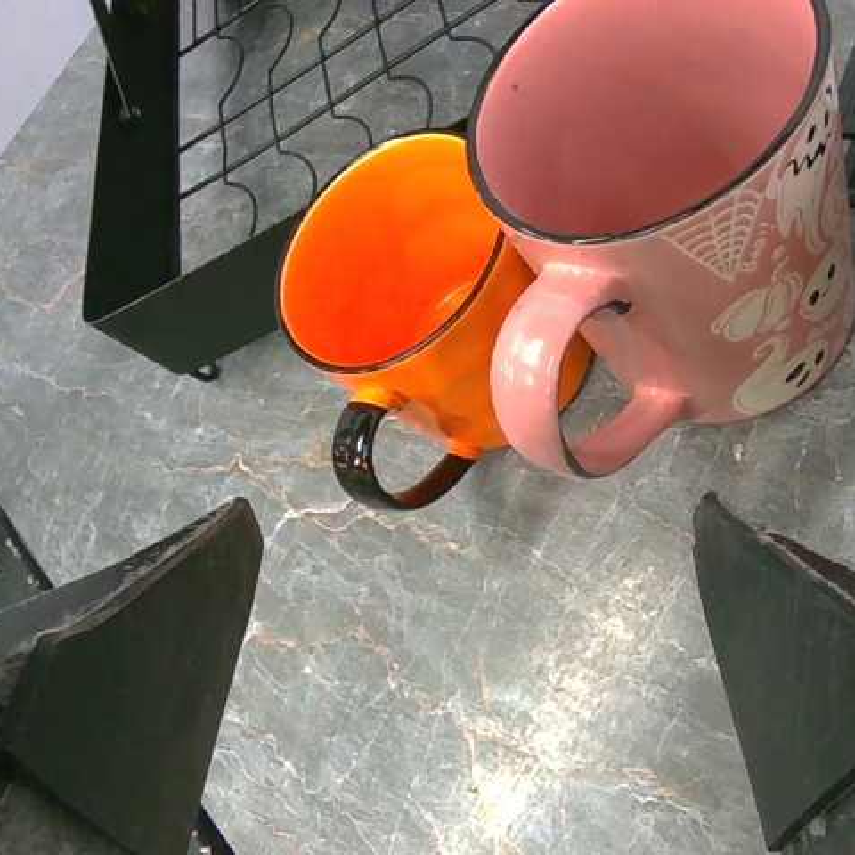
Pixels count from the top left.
<question>To look directly at the coral-patterned cup at pixel (656, 134), should a person sharing the camera's viewpoint turn left or right?</question>
<answer>right</answer>
<question>Asked to hand over the right-hand one of the two as seen in the picture, which would you give, the coral-patterned cup at pixel (656, 134) or the orange cup at pixel (405, 284)?</question>
<answer>the coral-patterned cup</answer>
